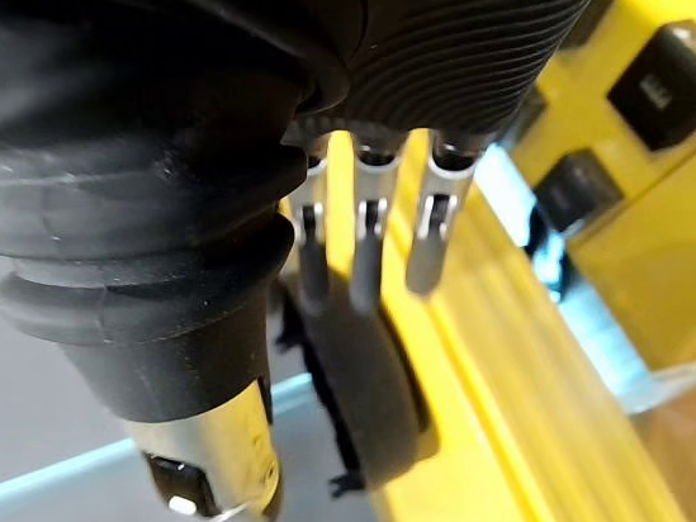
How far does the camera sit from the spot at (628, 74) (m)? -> Its depth is about 0.55 m.
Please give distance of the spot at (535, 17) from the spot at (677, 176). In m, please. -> Somewhere around 0.63 m.
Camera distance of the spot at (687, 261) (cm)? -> Somewhere near 57 cm.
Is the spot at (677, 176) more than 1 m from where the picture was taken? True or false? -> false
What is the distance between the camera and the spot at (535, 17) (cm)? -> About 7 cm.
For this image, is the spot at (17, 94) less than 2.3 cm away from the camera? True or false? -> false
